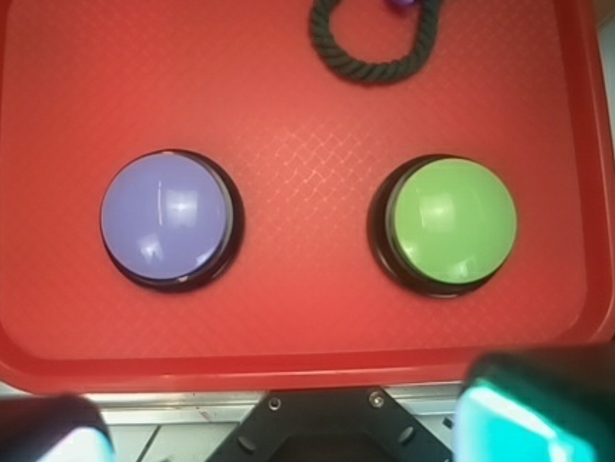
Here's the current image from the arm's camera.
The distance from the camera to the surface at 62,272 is 28.5 centimeters.
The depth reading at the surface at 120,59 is 30.6 centimeters.
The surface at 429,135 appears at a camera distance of 31.2 centimeters.
